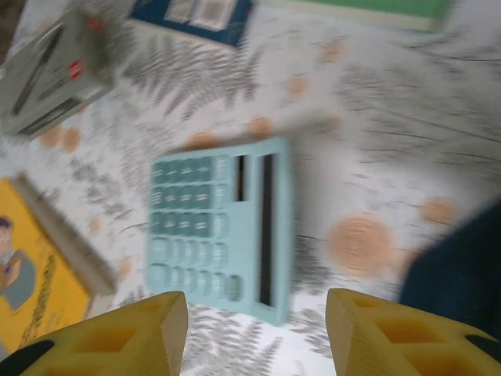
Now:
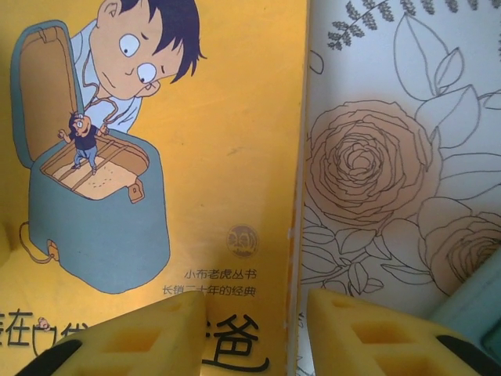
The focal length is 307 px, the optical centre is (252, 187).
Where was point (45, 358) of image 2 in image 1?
on the gripper
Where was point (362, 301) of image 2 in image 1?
on the gripper
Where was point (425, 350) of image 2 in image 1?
on the gripper
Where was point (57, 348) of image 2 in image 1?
on the gripper
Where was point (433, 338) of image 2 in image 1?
on the gripper
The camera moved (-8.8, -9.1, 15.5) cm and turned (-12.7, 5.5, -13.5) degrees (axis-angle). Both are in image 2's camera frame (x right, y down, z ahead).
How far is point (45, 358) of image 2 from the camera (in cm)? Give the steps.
Match in image 1: it moves with the camera, so can't triangulate
Depth by eye ≈ 5.8 cm
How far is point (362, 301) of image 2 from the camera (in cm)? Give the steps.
Match in image 1: it moves with the camera, so can't triangulate
Depth by eye ≈ 7.9 cm
